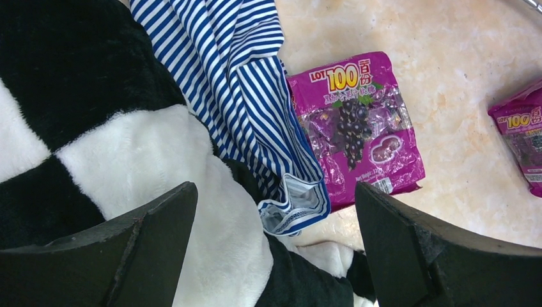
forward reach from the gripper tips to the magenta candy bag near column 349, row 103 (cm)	16
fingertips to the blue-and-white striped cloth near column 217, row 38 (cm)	24
